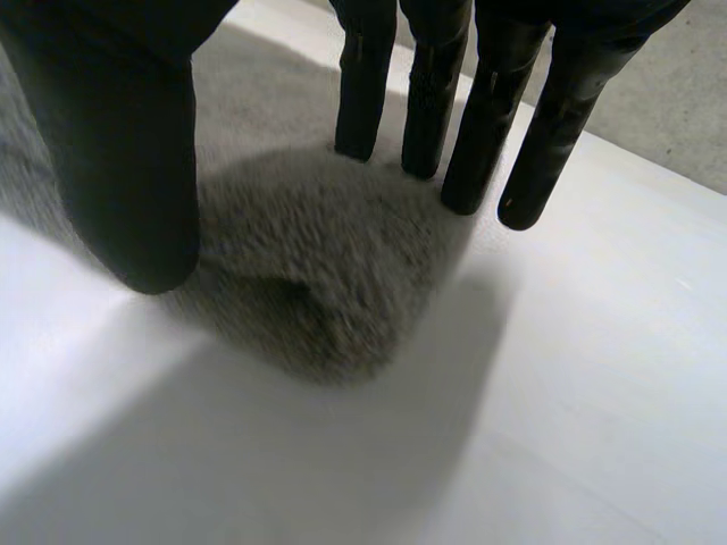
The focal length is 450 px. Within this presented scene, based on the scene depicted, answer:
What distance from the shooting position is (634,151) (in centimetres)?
54.4

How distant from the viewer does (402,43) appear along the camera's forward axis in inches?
24.10

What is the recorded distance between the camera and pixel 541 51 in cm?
54.4

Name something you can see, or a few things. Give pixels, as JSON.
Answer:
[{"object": "towel", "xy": [319, 261]}]

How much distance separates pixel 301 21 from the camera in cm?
49.8

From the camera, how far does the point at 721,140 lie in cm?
50.4

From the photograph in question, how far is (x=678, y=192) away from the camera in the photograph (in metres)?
0.464

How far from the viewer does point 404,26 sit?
607 millimetres

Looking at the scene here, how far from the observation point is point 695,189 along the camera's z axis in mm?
499
